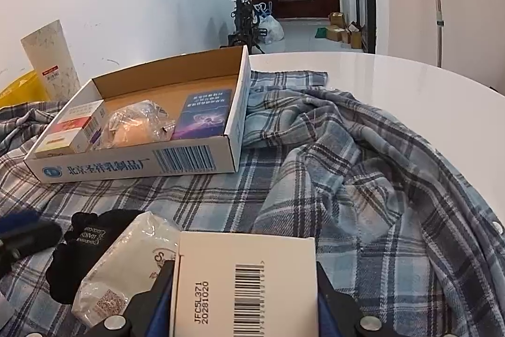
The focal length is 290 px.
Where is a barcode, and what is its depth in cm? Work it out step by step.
Pixel: (245, 302)
Opposite edges: (233, 301), (265, 302)
Size in the image = sqrt((265 - 233)^2 + (302 - 301)^2) = 32 px
True size ≈ 1.0 cm
Depth = focal length * true size / size in the image = 290 * 1.0 / 32 = 9.1 cm
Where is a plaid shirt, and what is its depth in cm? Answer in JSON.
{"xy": [358, 208], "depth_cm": 18.1}
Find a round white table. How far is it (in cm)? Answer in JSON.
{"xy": [475, 124], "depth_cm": 25.0}
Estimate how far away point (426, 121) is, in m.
0.27
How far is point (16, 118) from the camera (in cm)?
35.3
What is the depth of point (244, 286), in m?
0.09
